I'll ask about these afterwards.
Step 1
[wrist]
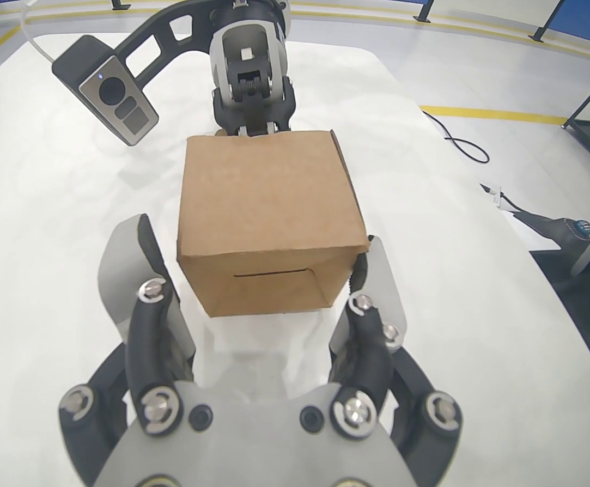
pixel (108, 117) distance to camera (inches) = 5.9
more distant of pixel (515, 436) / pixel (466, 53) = pixel (466, 53)
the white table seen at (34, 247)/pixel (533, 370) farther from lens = pixel (533, 370)
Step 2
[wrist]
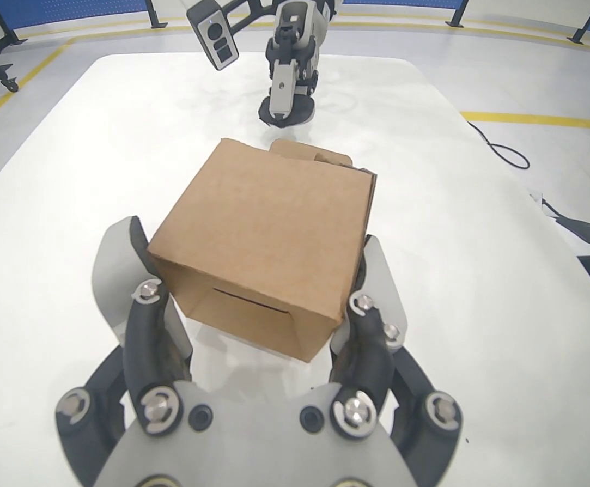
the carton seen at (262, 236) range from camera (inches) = 4.0
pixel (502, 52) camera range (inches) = 89.5
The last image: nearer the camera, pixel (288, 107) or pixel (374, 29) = pixel (288, 107)
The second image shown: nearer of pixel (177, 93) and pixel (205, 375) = pixel (205, 375)
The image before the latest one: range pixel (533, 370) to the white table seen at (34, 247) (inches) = 14.4
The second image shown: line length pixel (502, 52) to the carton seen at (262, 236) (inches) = 128.9
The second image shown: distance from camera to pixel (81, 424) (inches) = 2.3
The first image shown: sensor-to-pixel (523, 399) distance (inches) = 7.0
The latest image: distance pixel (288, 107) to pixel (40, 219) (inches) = 10.3
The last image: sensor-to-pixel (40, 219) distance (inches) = 8.2
